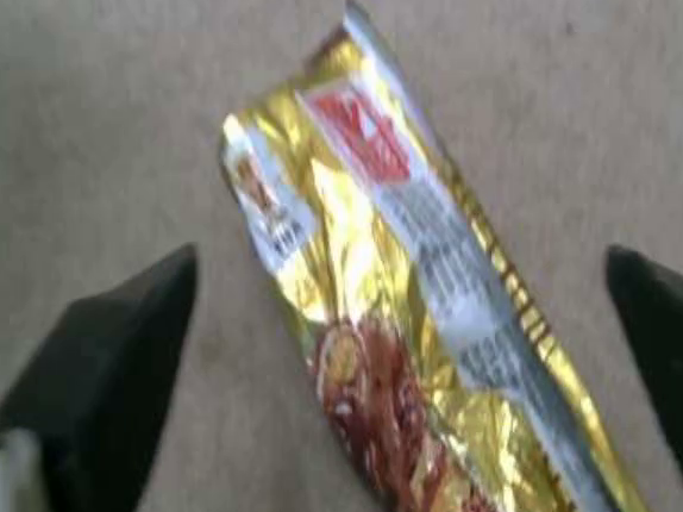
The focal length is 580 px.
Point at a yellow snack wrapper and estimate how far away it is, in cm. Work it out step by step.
Location: (447, 367)
Edge pixels: (336, 433), (542, 314)
Apparent span = sqrt((542 - 336)^2 + (433 - 314)^2) = 238 px
Physical span ≈ 6.1 cm
Depth = focal length * physical span / apparent span = 580 * 6.1 / 238 = 14.9 cm
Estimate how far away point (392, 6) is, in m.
0.202
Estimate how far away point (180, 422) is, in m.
0.166
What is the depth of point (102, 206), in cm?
17.3
